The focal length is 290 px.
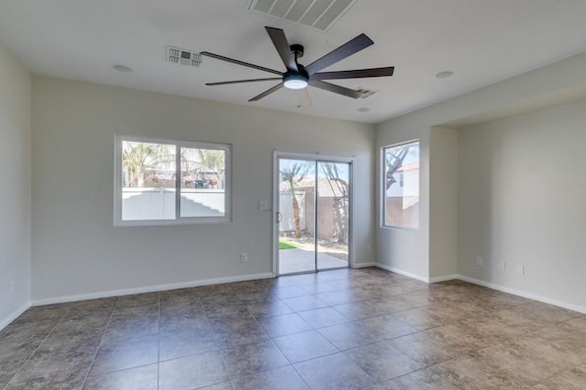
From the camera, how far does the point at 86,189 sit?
3.81 meters

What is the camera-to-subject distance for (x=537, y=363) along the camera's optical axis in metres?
2.29

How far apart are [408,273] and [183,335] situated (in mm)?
3697

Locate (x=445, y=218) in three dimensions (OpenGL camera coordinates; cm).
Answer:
(251, -38, -474)

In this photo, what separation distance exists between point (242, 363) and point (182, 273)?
2323 mm

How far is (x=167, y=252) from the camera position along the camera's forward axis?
166 inches

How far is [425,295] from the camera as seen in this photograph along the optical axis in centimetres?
393

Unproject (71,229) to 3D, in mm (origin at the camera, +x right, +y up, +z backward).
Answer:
(-2788, -442, -3742)

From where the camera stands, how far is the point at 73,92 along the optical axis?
3766 millimetres

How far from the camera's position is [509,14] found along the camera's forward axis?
2.31 meters

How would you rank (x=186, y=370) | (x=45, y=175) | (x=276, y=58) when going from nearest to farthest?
(x=186, y=370), (x=276, y=58), (x=45, y=175)

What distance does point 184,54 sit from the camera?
3.04 m

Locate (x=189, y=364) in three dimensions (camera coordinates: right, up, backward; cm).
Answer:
(-82, -135, -233)

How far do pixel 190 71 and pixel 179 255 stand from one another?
2.51 meters

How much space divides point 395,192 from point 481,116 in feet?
6.08

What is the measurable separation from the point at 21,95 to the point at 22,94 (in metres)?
0.03

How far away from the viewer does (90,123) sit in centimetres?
384

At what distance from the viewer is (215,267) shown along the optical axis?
14.7ft

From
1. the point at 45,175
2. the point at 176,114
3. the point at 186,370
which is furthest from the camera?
the point at 176,114

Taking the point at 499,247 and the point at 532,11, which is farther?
the point at 499,247

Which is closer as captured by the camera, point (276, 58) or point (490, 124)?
point (276, 58)

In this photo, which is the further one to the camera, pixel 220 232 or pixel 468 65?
pixel 220 232

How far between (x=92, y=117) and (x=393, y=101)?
165 inches
